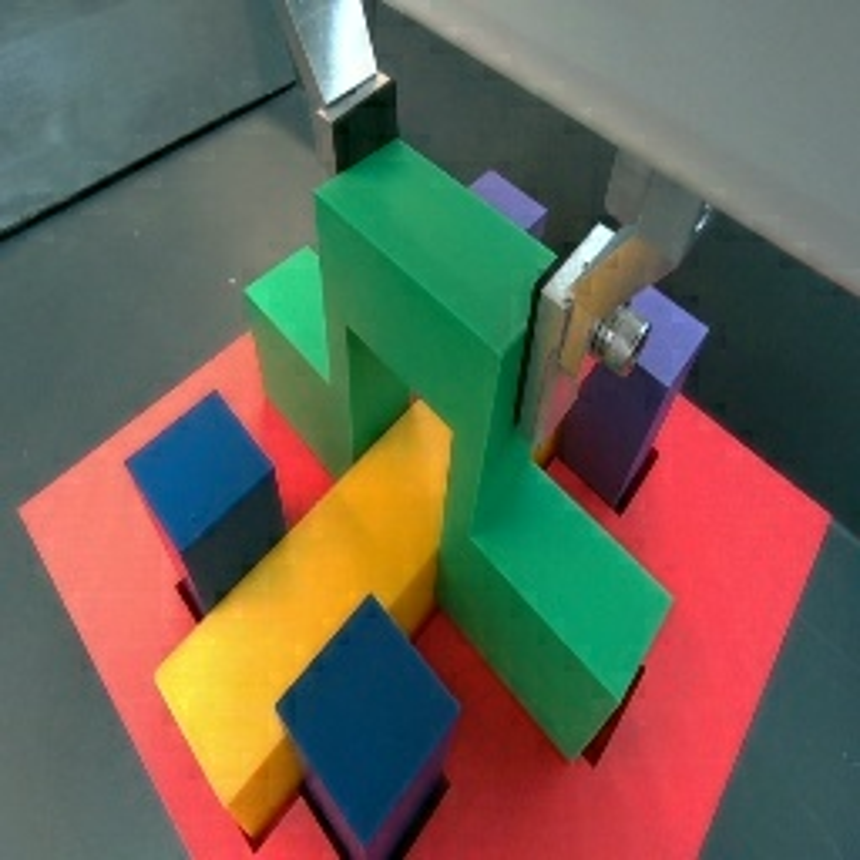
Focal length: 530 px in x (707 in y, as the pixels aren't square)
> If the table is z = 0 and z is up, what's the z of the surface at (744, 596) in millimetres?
54 millimetres
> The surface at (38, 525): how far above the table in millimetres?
53 millimetres
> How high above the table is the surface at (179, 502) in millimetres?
108 millimetres
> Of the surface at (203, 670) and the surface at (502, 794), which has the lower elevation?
the surface at (502, 794)
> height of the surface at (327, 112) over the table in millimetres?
164 millimetres
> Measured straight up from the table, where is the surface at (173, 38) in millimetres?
41 millimetres
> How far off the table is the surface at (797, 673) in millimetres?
0 millimetres
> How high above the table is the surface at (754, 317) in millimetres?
50 millimetres
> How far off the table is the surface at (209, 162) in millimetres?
0 millimetres
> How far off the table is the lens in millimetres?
230 millimetres
